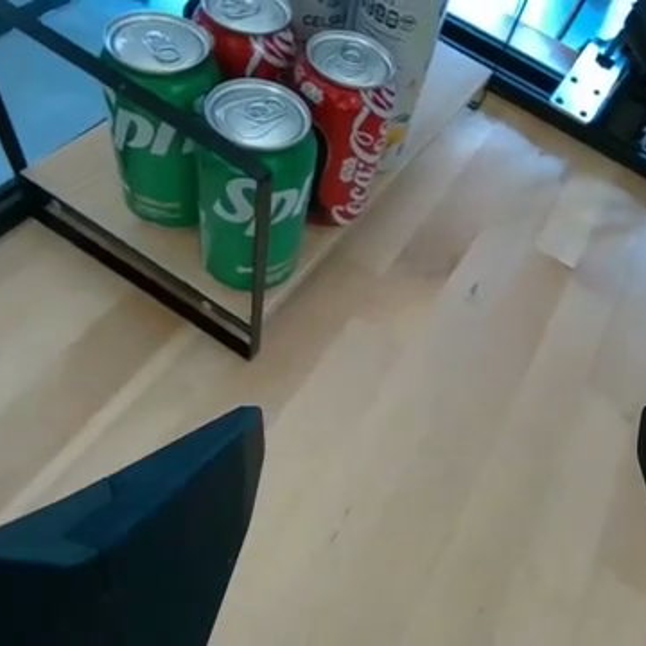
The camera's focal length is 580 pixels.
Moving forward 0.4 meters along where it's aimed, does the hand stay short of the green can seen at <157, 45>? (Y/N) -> N.
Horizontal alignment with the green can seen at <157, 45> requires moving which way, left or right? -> Easy: left.
